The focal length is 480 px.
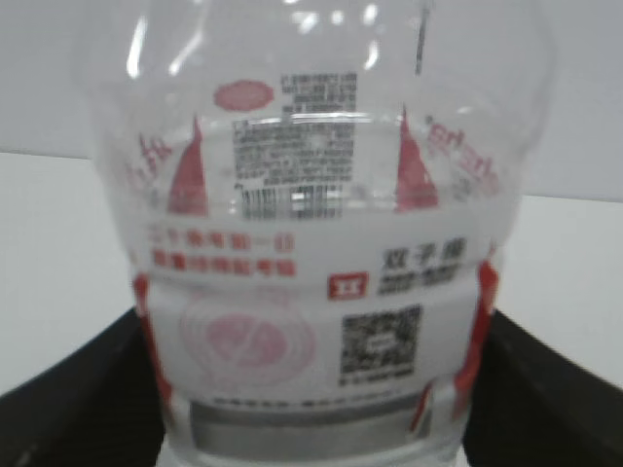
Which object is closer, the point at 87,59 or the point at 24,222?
the point at 24,222

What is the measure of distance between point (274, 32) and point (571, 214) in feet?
0.79

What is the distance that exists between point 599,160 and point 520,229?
8.4cm

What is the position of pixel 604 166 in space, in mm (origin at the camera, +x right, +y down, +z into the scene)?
(203, -34, 336)

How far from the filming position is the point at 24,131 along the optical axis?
0.43m

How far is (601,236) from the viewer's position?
299mm

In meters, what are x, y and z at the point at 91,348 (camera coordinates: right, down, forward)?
(-0.040, 0.024, 0.088)

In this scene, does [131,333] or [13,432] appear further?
[131,333]

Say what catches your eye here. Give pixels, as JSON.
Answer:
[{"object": "bottle", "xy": [321, 291]}]

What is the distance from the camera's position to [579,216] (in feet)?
1.05

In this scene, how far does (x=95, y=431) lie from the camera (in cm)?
7.4

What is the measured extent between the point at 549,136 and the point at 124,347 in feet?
1.06

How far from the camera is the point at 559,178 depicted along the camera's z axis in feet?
1.14

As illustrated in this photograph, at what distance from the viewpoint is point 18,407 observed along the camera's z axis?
0.07m

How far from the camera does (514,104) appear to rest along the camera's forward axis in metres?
0.32

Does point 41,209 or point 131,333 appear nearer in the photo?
point 131,333

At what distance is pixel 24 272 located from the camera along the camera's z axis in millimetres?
283

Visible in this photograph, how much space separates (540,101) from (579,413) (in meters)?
0.30
